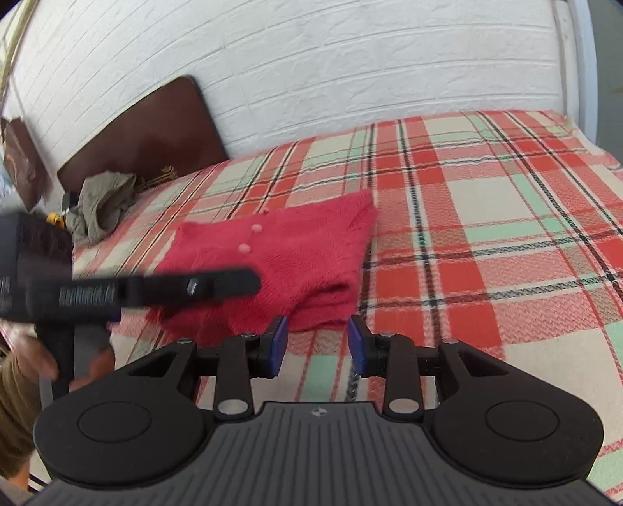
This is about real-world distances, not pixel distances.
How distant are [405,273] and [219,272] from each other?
14.4 cm

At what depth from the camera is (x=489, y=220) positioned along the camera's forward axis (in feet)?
0.80

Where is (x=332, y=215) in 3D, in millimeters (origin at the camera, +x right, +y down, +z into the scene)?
(12, -34, 270)

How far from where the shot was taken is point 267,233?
0.28 meters

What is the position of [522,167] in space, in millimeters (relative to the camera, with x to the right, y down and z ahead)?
(246, -103, 281)

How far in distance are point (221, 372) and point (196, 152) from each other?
717 millimetres

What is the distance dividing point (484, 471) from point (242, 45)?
68.5 cm

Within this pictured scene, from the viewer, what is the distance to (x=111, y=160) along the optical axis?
2.374ft

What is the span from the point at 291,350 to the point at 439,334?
10.1 centimetres

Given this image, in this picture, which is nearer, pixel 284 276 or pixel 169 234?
pixel 284 276

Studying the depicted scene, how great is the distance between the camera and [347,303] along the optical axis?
19.8 centimetres

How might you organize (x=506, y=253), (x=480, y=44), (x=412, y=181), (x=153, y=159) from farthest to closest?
(x=153, y=159), (x=480, y=44), (x=412, y=181), (x=506, y=253)

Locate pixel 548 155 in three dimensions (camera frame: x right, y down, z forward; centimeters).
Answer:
(29.5, -12.5, 27.6)

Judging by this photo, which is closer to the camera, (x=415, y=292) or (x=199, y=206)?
(x=415, y=292)

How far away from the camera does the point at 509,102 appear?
452 mm

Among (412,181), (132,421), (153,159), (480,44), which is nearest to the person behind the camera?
(132,421)

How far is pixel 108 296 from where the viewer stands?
10.8 centimetres

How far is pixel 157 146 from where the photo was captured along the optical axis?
0.67 meters

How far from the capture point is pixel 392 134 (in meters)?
0.44

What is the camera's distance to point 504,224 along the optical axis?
0.23 m

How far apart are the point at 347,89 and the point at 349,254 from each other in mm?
456

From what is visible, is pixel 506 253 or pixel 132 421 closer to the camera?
pixel 132 421

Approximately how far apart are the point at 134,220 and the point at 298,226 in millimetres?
518
